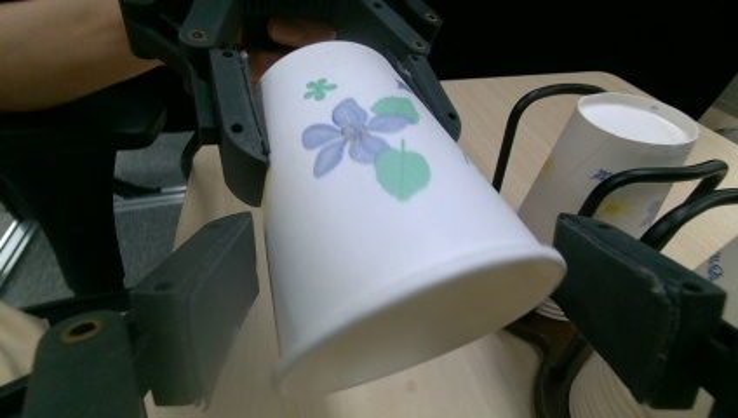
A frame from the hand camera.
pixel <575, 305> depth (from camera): 89 millimeters
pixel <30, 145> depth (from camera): 320 millimeters
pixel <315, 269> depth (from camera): 60 millimeters
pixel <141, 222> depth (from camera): 1227 millimeters
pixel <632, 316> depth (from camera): 72 millimeters
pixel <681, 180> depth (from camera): 160 millimeters
